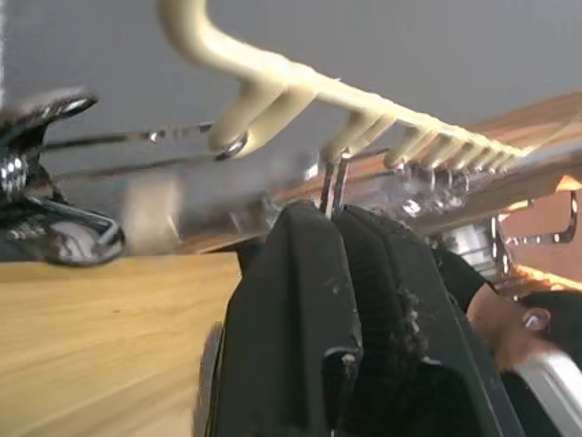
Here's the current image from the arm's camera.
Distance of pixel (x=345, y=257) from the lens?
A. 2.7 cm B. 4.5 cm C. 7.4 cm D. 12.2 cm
C.
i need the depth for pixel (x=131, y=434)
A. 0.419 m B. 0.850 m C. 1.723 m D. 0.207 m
A.
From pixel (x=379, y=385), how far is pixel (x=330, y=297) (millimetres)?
12 mm
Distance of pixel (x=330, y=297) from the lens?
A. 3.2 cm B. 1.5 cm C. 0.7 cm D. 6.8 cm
D.
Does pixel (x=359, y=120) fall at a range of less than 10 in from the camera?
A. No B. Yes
B.
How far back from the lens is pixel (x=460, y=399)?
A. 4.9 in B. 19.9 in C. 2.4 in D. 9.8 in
C.
